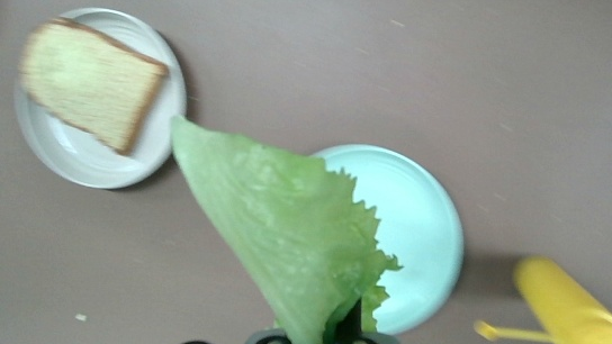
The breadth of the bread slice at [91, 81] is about 0.147 m.
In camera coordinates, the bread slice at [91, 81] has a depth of 0.475 m.
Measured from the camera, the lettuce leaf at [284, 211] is 0.134 m away.
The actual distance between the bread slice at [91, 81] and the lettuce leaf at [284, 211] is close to 0.449 m.
